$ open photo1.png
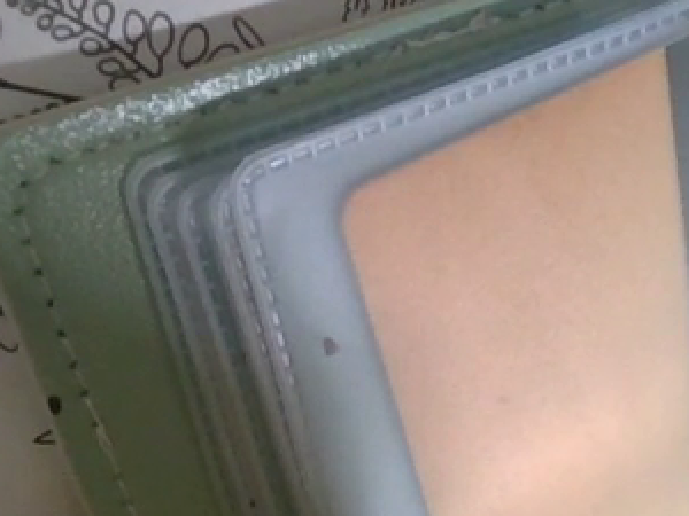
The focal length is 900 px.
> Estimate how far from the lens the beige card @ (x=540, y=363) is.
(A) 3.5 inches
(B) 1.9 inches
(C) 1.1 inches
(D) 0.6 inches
A
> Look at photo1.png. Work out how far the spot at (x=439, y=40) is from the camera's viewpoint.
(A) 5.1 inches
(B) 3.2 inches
B
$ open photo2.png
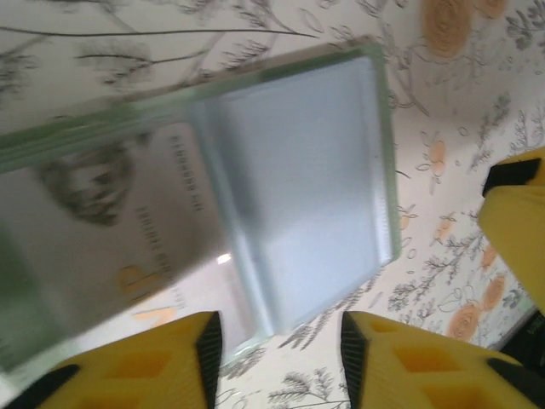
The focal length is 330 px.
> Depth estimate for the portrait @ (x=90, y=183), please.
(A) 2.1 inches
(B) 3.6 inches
B
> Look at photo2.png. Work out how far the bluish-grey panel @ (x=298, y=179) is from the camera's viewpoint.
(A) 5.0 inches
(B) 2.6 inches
A
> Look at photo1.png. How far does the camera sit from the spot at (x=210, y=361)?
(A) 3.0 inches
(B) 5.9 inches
A
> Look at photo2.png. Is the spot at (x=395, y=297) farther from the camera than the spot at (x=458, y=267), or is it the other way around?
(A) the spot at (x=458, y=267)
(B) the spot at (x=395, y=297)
A
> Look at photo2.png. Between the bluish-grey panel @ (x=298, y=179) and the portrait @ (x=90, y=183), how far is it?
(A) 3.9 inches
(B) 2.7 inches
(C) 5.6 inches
B
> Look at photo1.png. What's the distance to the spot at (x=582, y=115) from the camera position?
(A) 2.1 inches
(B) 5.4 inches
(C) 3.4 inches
C
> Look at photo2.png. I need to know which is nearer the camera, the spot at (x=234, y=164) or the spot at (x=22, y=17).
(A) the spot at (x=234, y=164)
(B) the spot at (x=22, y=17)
B
